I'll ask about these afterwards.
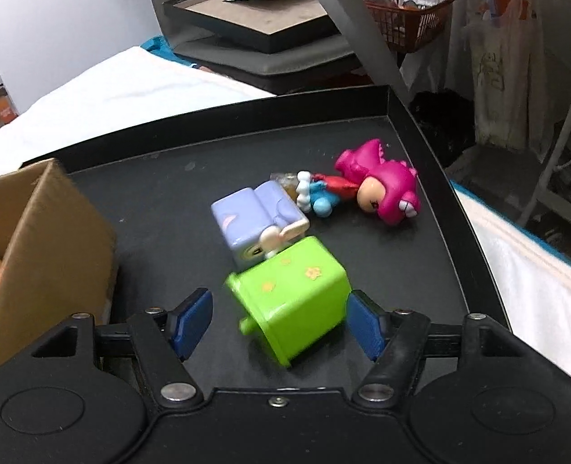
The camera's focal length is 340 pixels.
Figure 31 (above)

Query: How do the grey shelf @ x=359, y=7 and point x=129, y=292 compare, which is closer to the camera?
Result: point x=129, y=292
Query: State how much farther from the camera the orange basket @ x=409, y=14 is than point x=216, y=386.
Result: 20.4 cm
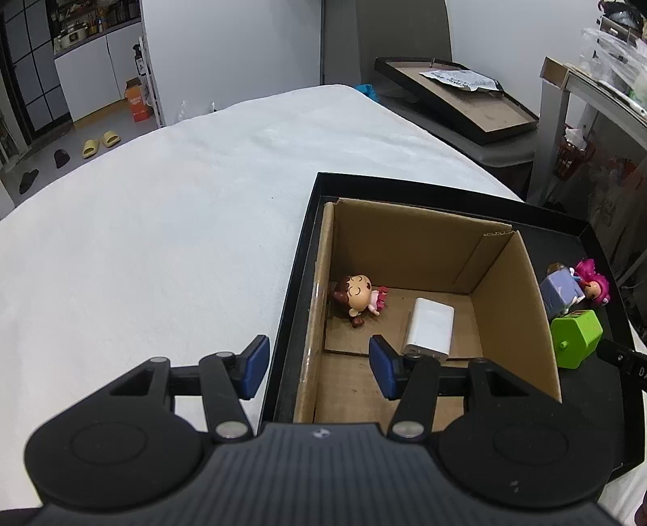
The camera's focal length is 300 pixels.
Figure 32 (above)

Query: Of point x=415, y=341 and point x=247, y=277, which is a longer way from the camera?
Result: point x=247, y=277
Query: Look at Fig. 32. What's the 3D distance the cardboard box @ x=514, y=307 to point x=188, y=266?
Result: 29.3 cm
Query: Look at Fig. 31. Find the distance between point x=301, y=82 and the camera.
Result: 46.8 cm
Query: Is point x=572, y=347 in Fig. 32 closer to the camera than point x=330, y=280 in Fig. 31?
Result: nope
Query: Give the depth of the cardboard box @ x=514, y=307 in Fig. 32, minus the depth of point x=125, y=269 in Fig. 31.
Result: -3.4 cm
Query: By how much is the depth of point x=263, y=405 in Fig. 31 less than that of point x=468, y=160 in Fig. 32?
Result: 35.3 cm
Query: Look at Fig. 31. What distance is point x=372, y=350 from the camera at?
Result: 9.8 cm
